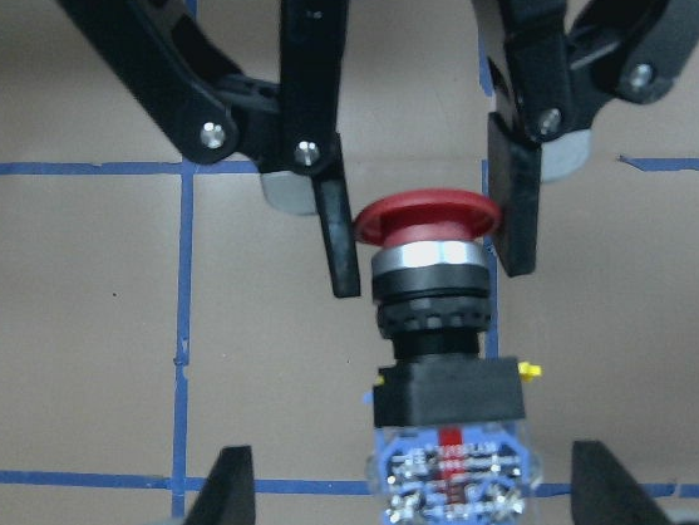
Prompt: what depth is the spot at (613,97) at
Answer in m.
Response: The spot at (613,97) sits about 0.123 meters away.

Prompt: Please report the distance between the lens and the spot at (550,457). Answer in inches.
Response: About 16.9 inches.

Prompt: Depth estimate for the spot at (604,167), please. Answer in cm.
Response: Somewhere near 44.0 centimeters.

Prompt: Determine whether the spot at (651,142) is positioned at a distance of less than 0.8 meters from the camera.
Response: Yes.

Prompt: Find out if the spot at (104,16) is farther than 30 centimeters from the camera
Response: No.

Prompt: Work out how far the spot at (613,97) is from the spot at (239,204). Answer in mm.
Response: It's about 372 millimeters.

